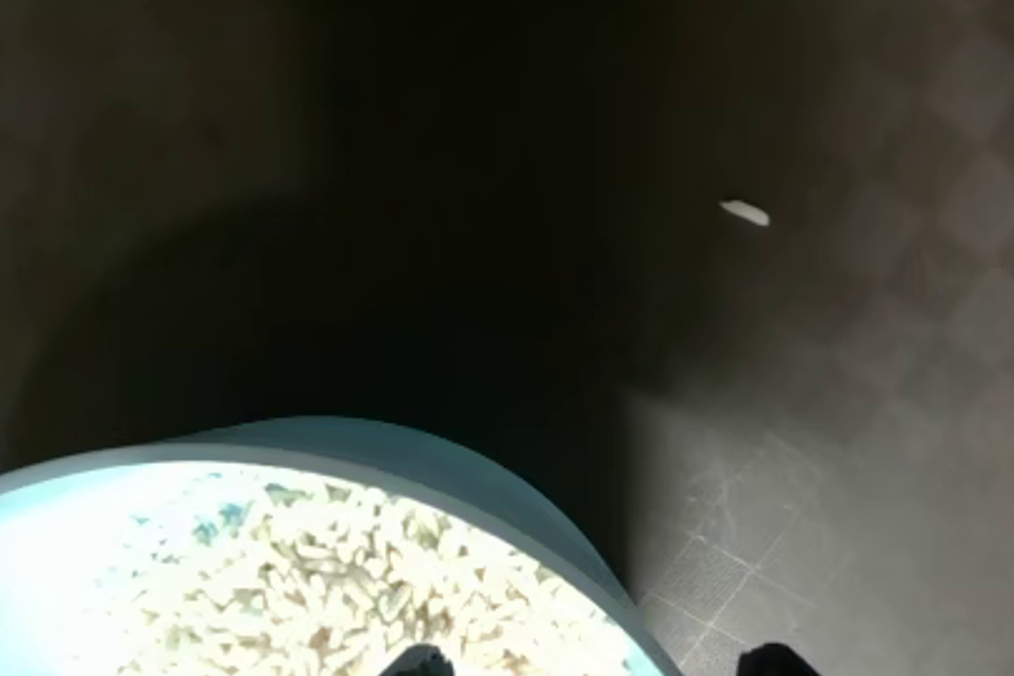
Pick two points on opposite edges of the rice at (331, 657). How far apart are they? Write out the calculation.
Actual span ~ 8.2 cm
Edge pixels: (115, 656), (624, 660)
Apparent span = sqrt((624 - 115)**2 + (660 - 656)**2) = 509 px
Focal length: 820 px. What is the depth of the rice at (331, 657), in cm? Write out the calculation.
Distance from the camera = focal length * actual span / apparent span = 820 * 8.2 / 509 = 13.2 cm
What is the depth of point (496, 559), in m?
0.13
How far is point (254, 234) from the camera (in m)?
0.12
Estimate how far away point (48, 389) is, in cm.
12.6
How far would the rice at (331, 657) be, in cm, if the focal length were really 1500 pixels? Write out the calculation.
Distance from the camera = focal length * actual span / apparent span = 1500 * 8.2 / 509 = 24.2 cm
